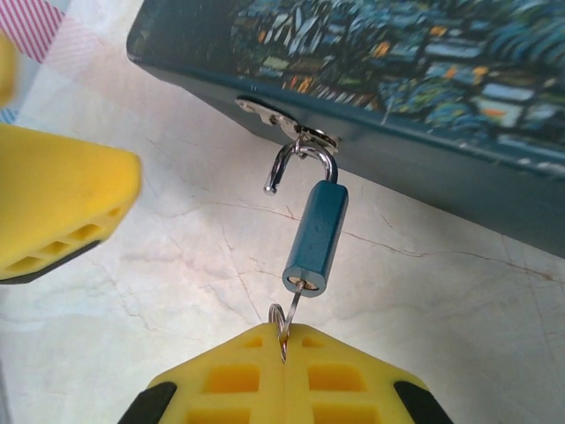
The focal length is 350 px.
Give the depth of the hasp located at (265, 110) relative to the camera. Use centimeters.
Roughly 9.7 centimeters.
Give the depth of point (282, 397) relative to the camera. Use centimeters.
Roughly 5.9 centimeters.
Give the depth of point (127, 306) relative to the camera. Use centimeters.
Roughly 22.1 centimeters.
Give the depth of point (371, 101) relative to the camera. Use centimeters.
Roughly 7.0 centimeters.
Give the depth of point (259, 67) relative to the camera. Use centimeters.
Roughly 9.0 centimeters.
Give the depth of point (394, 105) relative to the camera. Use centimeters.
Roughly 6.7 centimeters.
